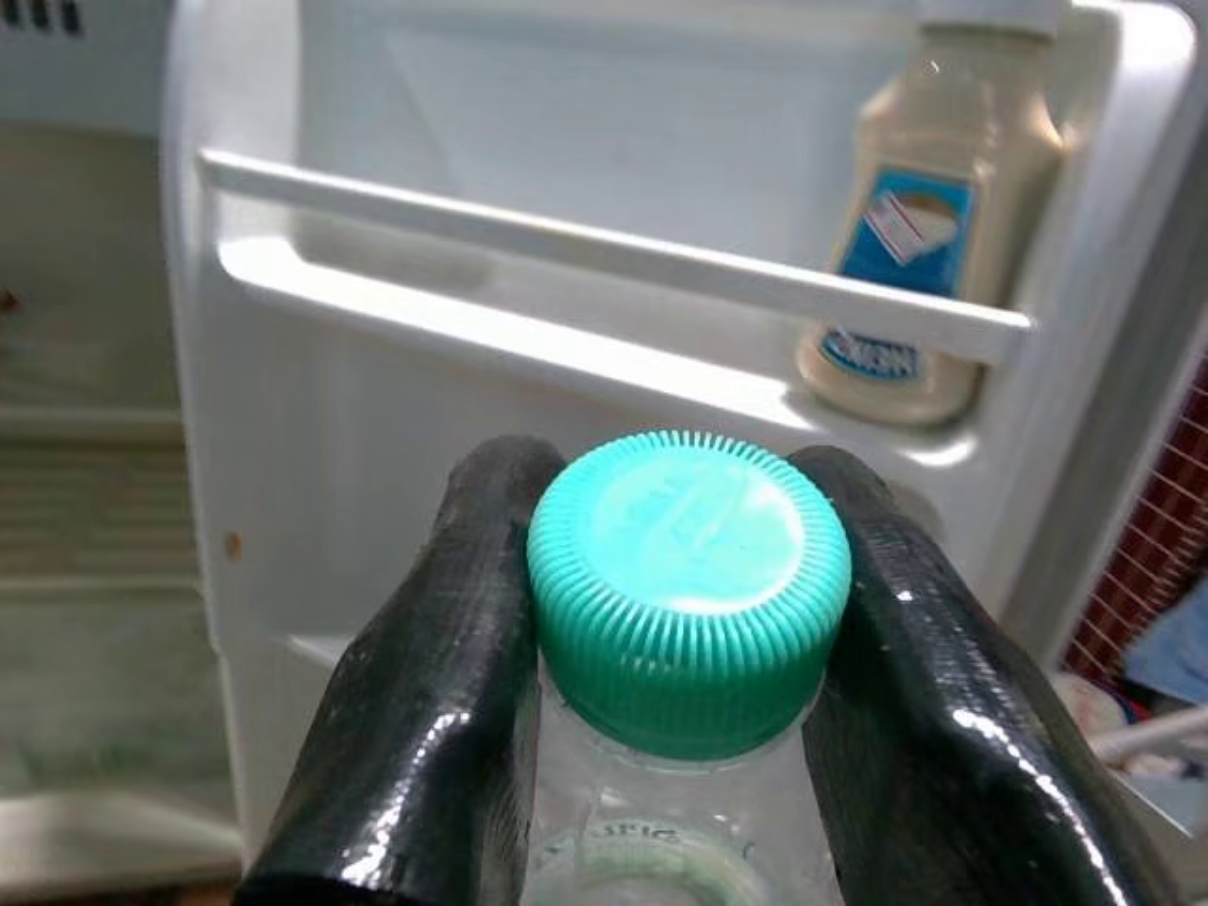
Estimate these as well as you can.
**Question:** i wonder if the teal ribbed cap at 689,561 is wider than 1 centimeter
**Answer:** Yep.

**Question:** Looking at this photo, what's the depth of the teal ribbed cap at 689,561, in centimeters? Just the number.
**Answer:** 6.8

